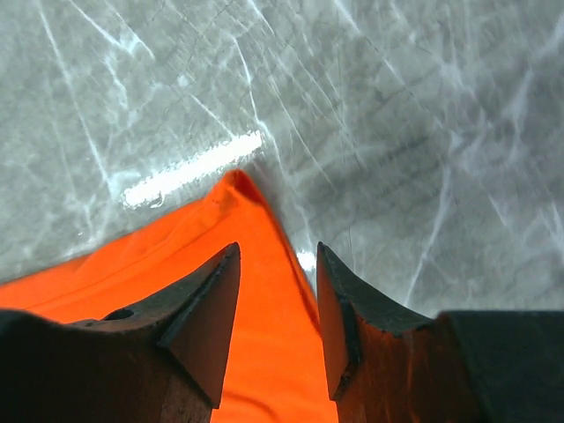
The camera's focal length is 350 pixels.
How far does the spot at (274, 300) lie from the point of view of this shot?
19.0 cm

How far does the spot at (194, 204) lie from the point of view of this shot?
18.1 cm

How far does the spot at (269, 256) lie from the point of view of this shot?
18.2 cm

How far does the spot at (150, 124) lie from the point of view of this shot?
17.4 cm

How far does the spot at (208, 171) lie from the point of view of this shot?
17.5 cm

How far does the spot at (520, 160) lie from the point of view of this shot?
14.5 cm

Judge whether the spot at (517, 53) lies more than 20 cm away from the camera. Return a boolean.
False

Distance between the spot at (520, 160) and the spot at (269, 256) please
12.3 cm

